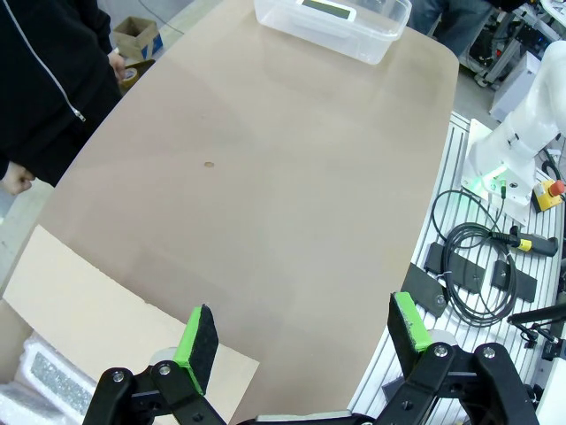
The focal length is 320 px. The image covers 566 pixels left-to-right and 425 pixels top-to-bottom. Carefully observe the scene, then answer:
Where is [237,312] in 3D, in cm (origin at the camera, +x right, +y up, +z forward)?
(-6.3, -10.9, 38.6)

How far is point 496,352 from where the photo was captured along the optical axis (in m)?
0.09

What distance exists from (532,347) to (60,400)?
32.94 inches

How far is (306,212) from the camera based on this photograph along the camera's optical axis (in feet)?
1.45

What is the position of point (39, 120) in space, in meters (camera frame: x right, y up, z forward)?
(-0.431, 0.182, 0.412)

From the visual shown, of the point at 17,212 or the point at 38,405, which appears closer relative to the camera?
the point at 38,405

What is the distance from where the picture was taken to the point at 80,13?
42.3 centimetres

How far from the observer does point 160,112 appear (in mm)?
467

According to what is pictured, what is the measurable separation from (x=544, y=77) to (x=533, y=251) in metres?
0.41

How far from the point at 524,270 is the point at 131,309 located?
0.76 m

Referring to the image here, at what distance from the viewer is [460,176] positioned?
2.106ft

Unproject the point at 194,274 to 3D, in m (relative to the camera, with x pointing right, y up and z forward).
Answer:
(-0.121, -0.063, 0.394)

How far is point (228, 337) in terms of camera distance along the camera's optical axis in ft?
1.23

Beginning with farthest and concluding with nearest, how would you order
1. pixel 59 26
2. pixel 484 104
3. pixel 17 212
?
pixel 484 104 → pixel 17 212 → pixel 59 26

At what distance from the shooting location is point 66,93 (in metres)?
0.44

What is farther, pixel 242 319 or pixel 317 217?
pixel 317 217

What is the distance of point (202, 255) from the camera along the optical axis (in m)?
0.40

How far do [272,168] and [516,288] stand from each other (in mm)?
560

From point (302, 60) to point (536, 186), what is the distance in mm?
636

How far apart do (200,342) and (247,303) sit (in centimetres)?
27.9

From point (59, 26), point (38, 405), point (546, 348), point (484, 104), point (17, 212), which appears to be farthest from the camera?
point (484, 104)

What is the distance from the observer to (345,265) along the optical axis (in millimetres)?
423
